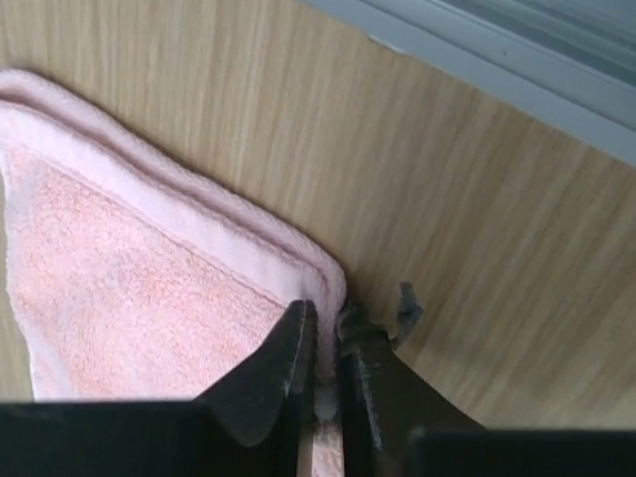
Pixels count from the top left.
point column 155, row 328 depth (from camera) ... 7.8 in.
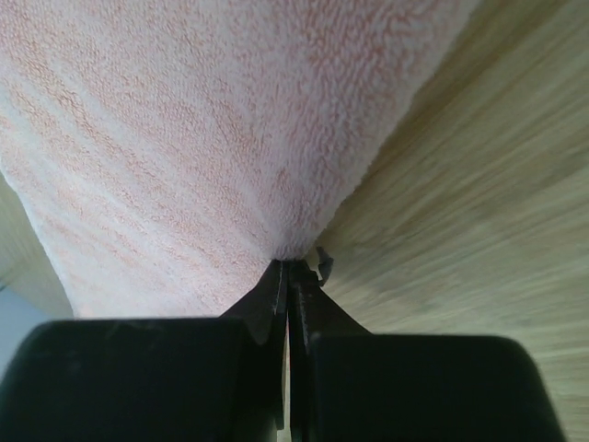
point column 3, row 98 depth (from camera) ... 6.8 in.
